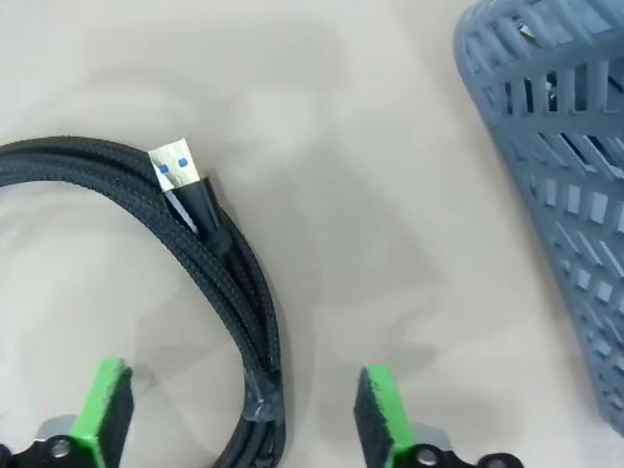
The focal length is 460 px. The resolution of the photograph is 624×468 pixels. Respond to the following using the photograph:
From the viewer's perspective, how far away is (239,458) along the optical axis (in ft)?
0.475

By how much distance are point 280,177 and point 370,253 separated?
3.7cm

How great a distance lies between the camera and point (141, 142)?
0.426 ft

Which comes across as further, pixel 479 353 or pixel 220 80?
pixel 479 353

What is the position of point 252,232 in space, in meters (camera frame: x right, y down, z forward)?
(-0.018, -0.001, 0.140)

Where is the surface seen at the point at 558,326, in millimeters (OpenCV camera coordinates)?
(97, 35, 160)

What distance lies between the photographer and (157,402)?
148 mm

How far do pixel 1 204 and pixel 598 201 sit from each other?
17.6 cm

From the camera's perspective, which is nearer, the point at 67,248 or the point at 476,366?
the point at 67,248

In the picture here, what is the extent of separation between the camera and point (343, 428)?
158mm

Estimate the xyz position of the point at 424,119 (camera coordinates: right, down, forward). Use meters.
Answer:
(0.035, -0.036, 0.138)

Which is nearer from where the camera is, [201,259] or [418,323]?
[201,259]

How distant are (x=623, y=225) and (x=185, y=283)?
0.412ft

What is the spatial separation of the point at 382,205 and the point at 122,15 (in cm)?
10.0

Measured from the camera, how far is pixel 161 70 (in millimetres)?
126

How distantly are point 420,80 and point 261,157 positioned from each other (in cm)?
5.5

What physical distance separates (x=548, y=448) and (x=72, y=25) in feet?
0.817

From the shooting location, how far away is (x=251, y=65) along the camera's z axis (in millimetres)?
129

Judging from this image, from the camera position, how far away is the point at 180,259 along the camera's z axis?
12.6cm

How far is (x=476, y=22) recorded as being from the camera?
0.116 metres

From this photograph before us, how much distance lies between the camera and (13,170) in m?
0.120
